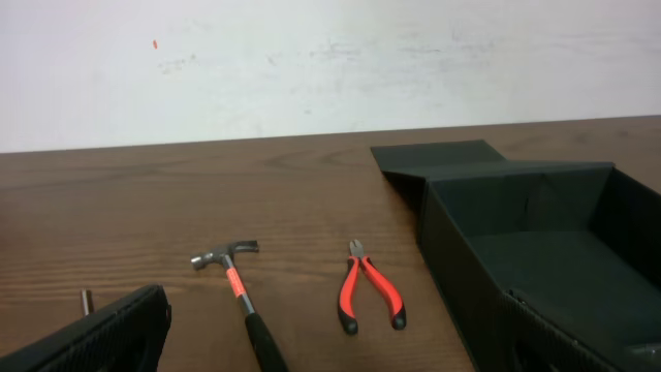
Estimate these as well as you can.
1. Is the black handle at pixel column 258, row 329 on the left or right of the gripper as seen in the photo? Reply in plain English.
My answer: left.
2. After a 40 cm push forward along its pointing axis, is the end effector still shy of the hammer at pixel column 221, row 254?
no
3. How far must I push the gripper forward so the fingertips line up with the black handle at pixel column 258, row 329? A rough figure will do. Reply in plain English.
12 cm ahead.
